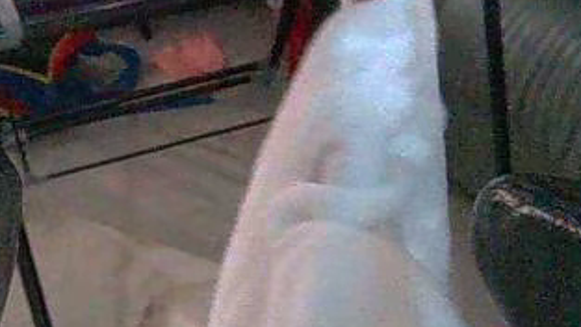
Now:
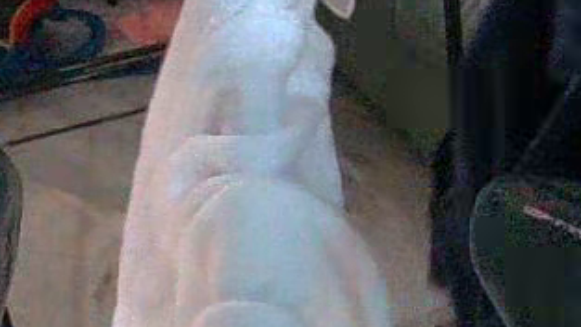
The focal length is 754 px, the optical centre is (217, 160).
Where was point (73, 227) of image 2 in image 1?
[114, 260]
